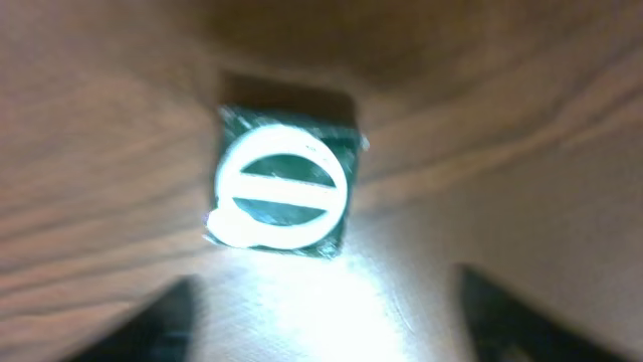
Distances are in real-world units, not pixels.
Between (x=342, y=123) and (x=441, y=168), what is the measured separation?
59 millimetres

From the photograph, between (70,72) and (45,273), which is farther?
(45,273)

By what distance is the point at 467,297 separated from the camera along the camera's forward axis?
0.085 metres

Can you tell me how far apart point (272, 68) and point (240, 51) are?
0.054ft

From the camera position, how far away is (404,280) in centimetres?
18.9

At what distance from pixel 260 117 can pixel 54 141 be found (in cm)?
10.2

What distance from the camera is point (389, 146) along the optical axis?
16.8cm

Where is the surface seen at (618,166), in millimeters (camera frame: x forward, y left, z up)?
(182, -169, 7)

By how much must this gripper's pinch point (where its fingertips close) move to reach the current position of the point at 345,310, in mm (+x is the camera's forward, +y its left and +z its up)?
(96, -16, -42)

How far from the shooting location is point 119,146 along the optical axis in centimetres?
15.6

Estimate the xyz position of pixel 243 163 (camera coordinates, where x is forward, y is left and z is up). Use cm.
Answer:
(13.5, 3.1, 0.7)

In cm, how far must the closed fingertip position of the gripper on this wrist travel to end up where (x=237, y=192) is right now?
6.2

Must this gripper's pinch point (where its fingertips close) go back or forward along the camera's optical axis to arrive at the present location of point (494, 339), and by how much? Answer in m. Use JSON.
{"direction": "back", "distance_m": 0.020}

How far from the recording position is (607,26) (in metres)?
0.161

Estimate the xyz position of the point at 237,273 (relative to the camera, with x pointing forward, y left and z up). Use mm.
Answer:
(179, 45, -51)

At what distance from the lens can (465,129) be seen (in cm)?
16.9

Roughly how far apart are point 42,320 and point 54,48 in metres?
0.143

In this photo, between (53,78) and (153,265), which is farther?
(153,265)

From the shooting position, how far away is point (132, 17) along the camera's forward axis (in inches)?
5.61

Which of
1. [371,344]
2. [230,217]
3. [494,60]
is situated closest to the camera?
[230,217]

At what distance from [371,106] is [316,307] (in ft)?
0.383

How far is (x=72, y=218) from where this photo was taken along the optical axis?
16.3 cm

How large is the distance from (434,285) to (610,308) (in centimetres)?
12.2

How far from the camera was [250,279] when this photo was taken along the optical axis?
18.1cm

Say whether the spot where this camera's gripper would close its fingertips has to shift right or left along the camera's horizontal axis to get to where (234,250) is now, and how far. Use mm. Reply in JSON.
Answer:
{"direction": "left", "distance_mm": 45}

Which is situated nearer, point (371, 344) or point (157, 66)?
point (157, 66)

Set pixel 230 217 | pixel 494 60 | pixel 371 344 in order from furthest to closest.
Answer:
pixel 371 344
pixel 494 60
pixel 230 217
